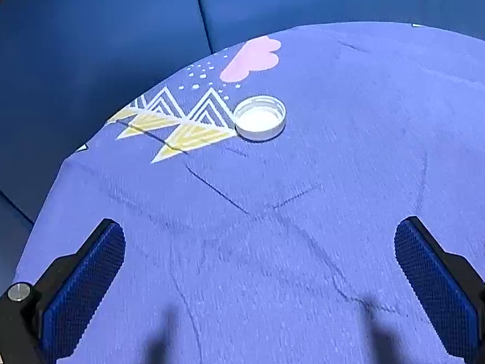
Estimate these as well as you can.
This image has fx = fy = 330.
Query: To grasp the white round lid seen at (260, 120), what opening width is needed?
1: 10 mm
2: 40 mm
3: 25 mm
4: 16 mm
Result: 2: 40 mm
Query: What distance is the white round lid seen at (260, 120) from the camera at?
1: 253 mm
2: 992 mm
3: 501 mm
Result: 1: 253 mm
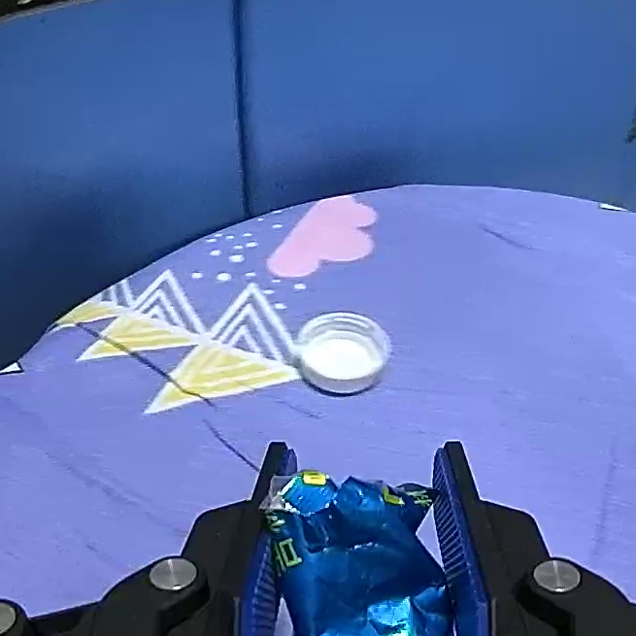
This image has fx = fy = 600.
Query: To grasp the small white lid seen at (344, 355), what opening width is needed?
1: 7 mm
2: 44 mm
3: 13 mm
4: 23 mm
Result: 2: 44 mm
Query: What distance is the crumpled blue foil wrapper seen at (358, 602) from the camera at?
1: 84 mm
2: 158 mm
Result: 1: 84 mm
